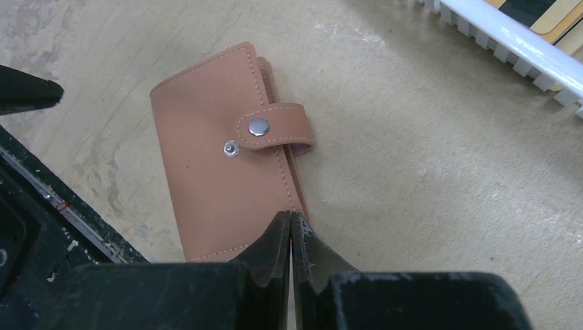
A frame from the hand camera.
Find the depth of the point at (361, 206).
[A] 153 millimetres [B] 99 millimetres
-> A
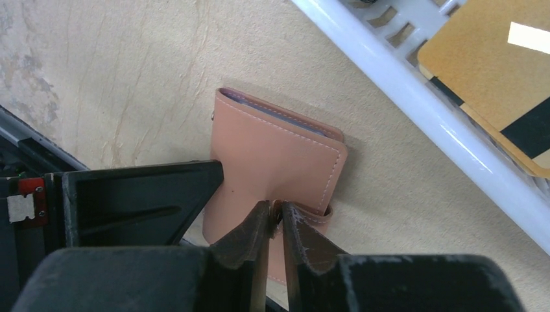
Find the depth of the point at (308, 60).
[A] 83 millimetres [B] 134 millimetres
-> B
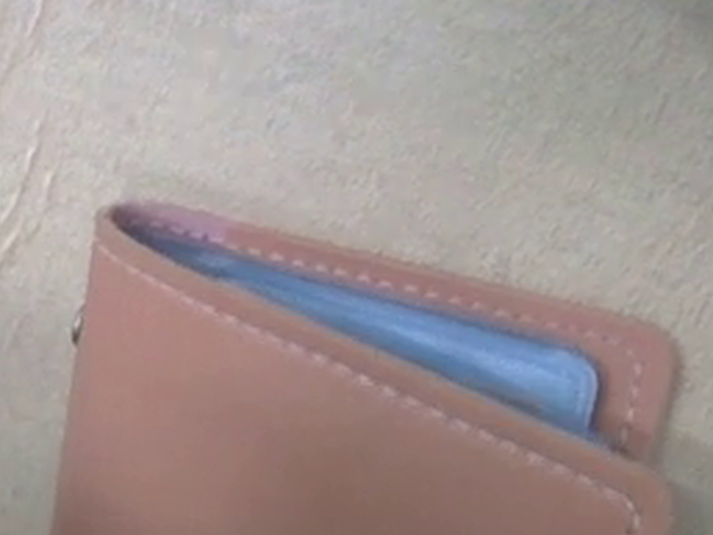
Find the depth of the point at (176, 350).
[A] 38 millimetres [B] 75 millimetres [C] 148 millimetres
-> C
